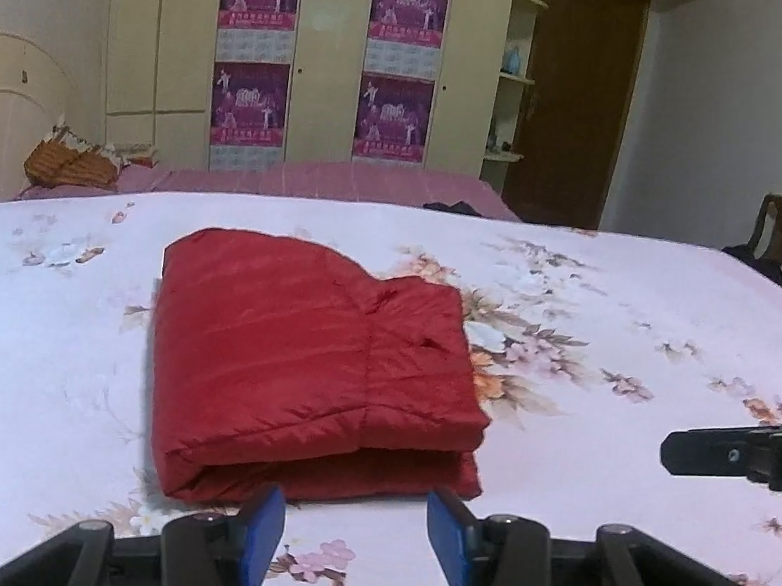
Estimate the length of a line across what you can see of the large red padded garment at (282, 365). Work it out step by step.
Physical span: about 23.0 cm
Edges: (153, 365), (471, 365)
Span in pixels = 471 - 153 = 318 px
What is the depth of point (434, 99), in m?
2.489
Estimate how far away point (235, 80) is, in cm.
231.7
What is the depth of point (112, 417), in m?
0.368
